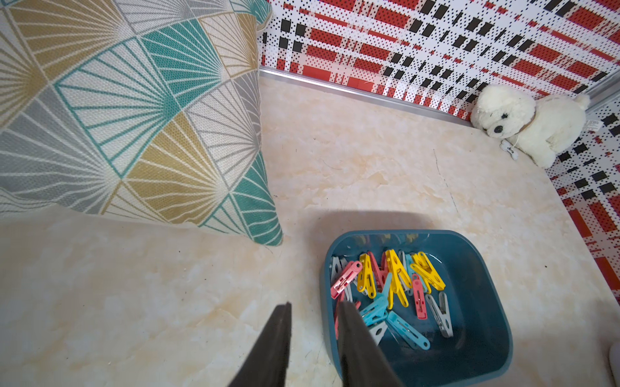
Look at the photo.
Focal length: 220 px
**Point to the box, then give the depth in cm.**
(477, 334), 31.3 centimetres

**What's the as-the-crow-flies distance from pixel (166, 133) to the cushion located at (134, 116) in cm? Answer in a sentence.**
distance from pixel (166, 133) to the cushion located at (134, 116) is roughly 2.4 centimetres

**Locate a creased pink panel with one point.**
There isn't a creased pink panel in this view.

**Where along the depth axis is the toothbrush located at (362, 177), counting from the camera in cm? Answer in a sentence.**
I can't spot any toothbrush.

